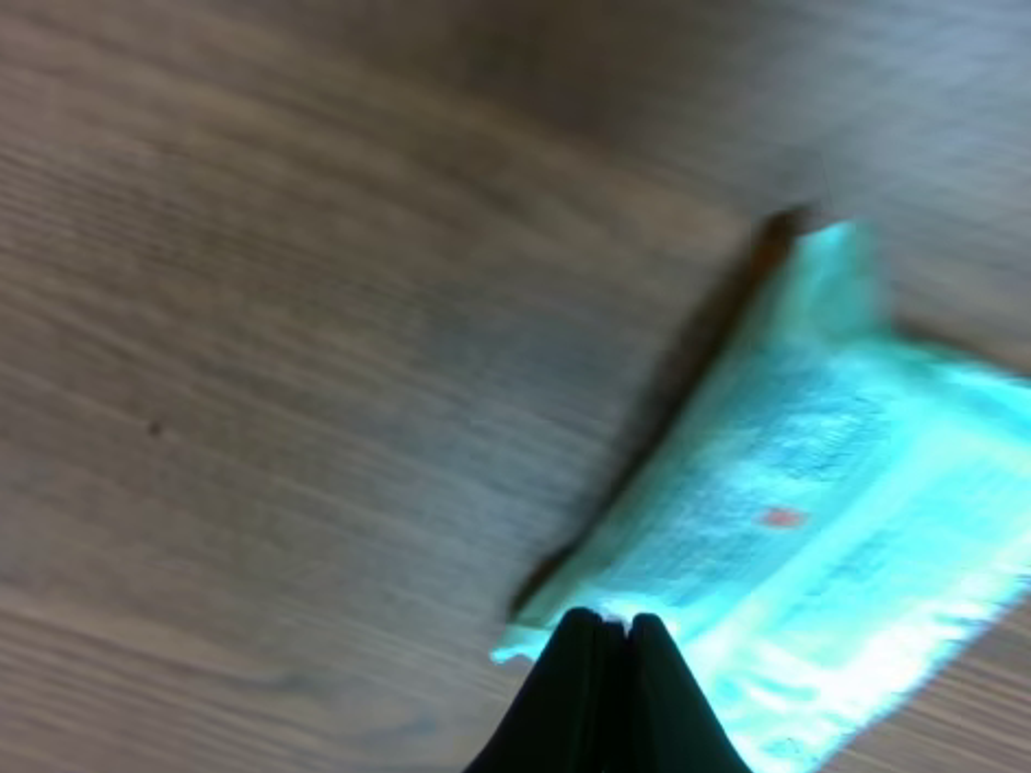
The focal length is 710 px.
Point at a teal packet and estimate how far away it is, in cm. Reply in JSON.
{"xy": [876, 480], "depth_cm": 12.0}
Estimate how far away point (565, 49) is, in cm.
12.4
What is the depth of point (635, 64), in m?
0.124
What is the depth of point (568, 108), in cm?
12.9
